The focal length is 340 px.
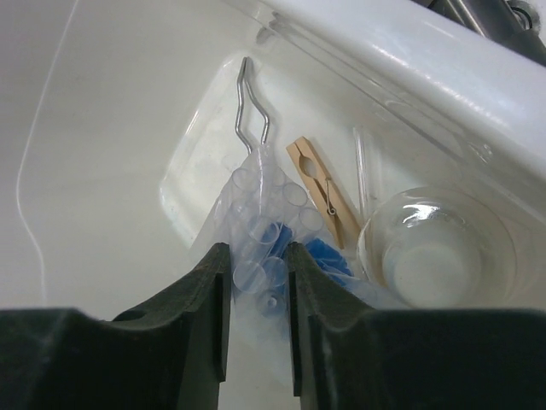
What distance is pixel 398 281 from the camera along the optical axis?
141mm

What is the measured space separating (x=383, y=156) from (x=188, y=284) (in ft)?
0.608

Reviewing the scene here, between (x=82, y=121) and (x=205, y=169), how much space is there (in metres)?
0.110

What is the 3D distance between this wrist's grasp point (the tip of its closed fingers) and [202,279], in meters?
0.053

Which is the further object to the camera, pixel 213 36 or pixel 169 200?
pixel 169 200

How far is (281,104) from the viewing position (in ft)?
0.921

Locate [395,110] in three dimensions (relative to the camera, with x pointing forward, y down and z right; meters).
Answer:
(0.234, -0.067, 0.084)

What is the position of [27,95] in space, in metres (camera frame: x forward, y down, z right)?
(0.226, -0.076, -0.169)

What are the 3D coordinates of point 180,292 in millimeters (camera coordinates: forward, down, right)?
(89, 23, -25)

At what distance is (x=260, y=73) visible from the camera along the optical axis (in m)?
0.289

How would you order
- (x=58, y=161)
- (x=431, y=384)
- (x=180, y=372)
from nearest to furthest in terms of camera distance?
(x=431, y=384) < (x=180, y=372) < (x=58, y=161)

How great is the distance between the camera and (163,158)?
1.108 ft

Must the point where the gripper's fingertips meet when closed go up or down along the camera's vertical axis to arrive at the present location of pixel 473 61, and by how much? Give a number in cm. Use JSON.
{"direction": "up", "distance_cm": 4.5}

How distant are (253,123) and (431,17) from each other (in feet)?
0.788

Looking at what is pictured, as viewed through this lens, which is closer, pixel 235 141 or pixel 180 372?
pixel 180 372

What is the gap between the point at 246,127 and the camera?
0.978 feet

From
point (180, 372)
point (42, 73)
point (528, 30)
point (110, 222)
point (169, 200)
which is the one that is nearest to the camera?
point (180, 372)

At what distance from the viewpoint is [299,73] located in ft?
0.891

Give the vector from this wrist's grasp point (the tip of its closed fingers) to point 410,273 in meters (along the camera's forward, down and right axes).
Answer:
(-0.010, 0.008, 0.062)

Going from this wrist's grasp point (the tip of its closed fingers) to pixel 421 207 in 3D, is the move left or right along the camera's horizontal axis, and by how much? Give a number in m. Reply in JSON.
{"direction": "right", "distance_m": 0.081}

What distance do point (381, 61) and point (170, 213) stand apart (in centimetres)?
31.3

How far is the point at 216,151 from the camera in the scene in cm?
31.6

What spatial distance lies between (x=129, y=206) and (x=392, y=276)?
26.6 cm

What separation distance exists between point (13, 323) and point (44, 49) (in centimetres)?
25.0

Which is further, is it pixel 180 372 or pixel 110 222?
pixel 110 222

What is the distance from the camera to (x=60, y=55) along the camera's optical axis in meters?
0.224

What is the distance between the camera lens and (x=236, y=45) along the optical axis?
0.291m
